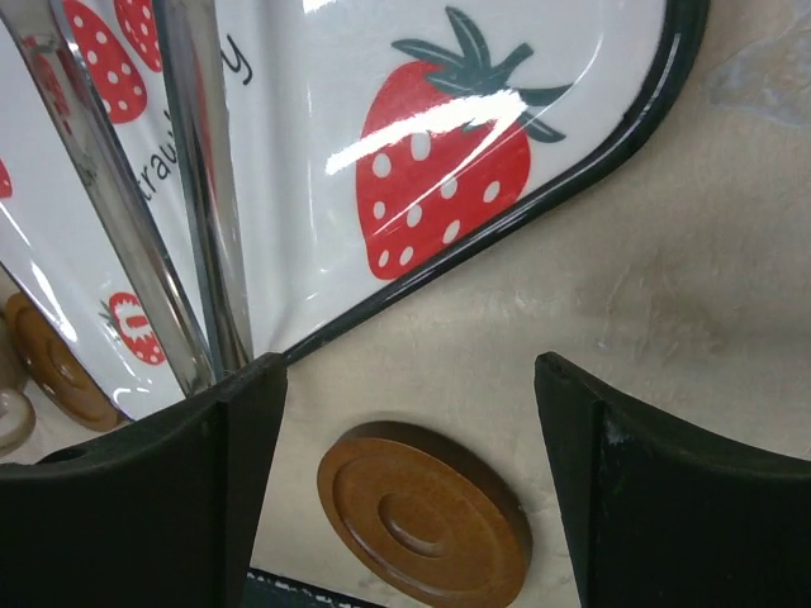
range to the brown saucer at pixel (418, 507) from gripper tips: 4.5in
